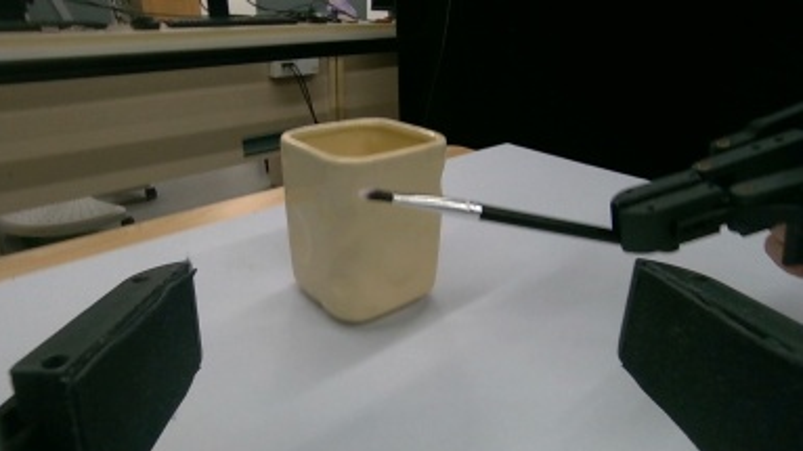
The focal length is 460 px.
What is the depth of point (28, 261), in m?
0.41
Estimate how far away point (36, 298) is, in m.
0.32
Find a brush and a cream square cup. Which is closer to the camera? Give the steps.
Brush: at (523, 221), depth ~ 20.5 cm
Cream square cup: at (363, 242), depth ~ 25.5 cm
Depths: 20.5 < 25.5
Answer: brush
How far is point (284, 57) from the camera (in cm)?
115.2
